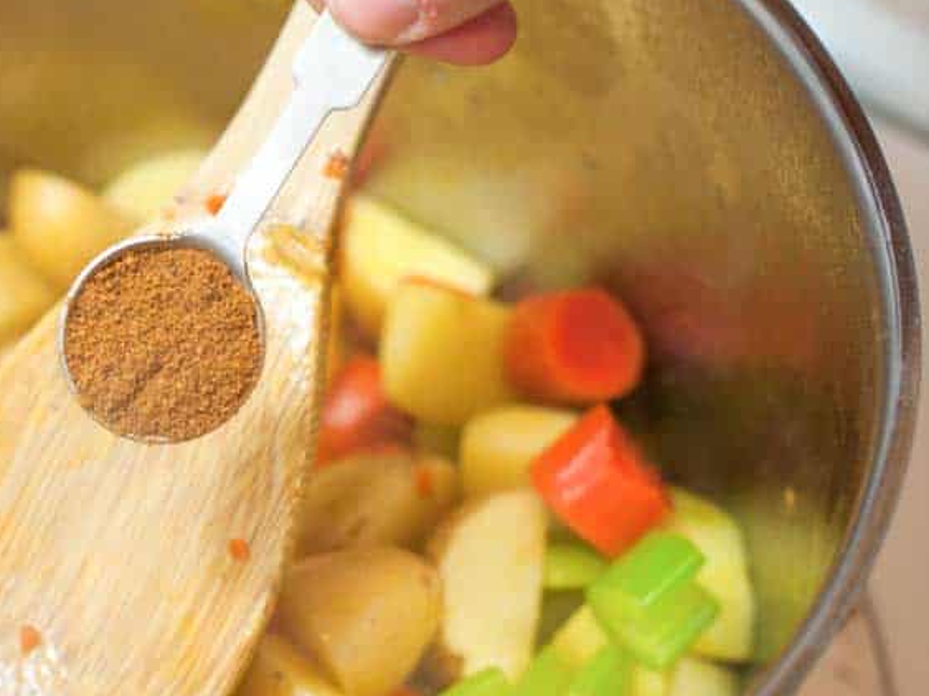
Q: Report the depth value at the diced potato at <492, 581>.
A: 47.0 cm.
Q: Report the depth value at the wooden spoon.
A: 44.1 cm.
Q: Report the depth value at the chopped carrot at <599, 484>.
A: 47.2 cm.
Q: Report the depth value at the spot at <573, 558>.
A: 47.4 cm.
Q: Report the depth value at the spot at <551, 462>.
A: 48.0 cm.
Q: Report the depth value at the spot at <647, 305>.
A: 48.9 cm.
